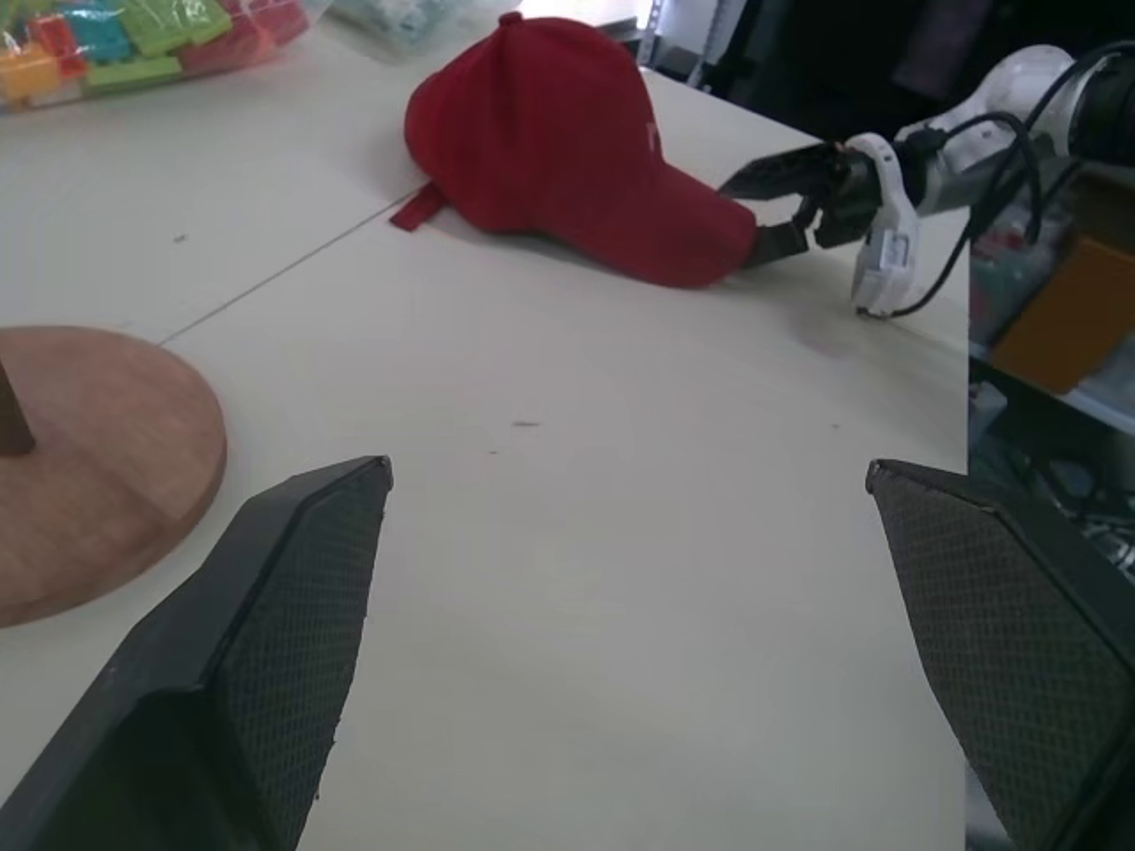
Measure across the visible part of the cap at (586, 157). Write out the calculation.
Real size ~ 13.7 cm
Endpoints: (567, 244), (613, 40)
Apparent size = sqrt((613 - 567)**2 + (244 - 40)**2) = 209 px
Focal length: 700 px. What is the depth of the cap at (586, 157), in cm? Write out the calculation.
Depth = focal length * real size / apparent size = 700 * 13.7 / 209 = 45.9 cm
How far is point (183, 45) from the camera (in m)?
0.454
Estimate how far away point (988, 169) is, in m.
0.424
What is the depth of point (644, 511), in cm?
30.3
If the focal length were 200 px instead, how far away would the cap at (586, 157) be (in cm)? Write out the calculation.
Depth = focal length * real size / apparent size = 200 * 13.7 / 209 = 13.1 cm
